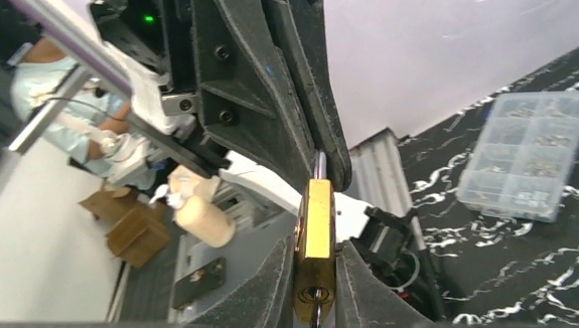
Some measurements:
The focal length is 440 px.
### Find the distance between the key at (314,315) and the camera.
120mm

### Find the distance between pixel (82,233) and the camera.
2573mm

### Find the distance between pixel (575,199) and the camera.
549mm

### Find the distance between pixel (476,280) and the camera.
569mm

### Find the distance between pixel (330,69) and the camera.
777mm

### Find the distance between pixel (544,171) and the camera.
567mm

